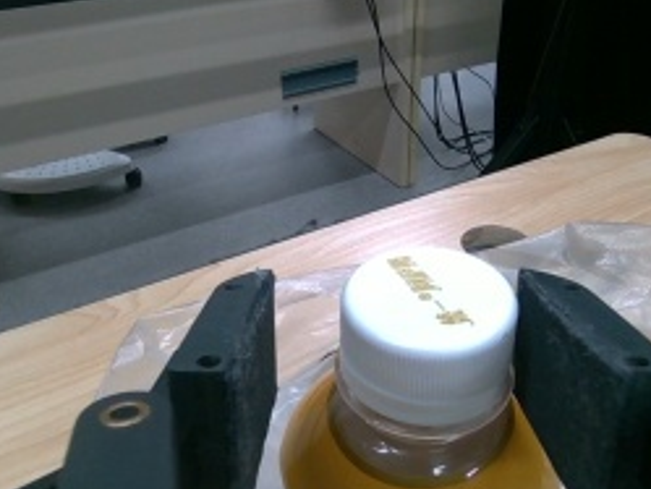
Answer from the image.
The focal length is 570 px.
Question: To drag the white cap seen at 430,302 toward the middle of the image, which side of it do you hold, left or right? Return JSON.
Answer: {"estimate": "left"}

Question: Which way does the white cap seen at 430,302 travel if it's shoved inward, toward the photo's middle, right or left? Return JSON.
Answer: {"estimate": "left"}

